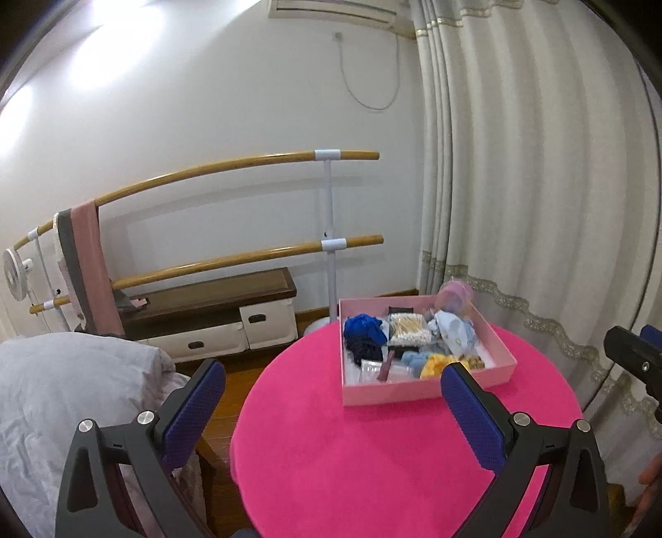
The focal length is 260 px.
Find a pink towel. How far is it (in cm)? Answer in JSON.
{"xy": [109, 322], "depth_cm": 105.5}
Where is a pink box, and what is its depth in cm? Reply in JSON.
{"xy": [417, 389], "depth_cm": 35.7}
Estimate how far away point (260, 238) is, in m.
1.526
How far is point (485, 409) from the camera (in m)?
0.075
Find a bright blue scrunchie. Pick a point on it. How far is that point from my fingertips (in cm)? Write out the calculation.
Where the fingertips would meet: pixel (331, 353), depth ~ 13.1 cm
Bright blue scrunchie: pixel (359, 325), depth ~ 49.3 cm
Forward = object depth - fingertip depth = 49.3 - 13.1 = 36.2 cm
Right of the fingertips ~ 5.3 cm
Down from the fingertips ~ 4.2 cm
Total distance = sqrt(forward**2 + right**2 + down**2) = sqrt(36.2**2 + 5.3**2 + 4.2**2) = 36.8 cm
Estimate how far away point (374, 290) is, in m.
1.986
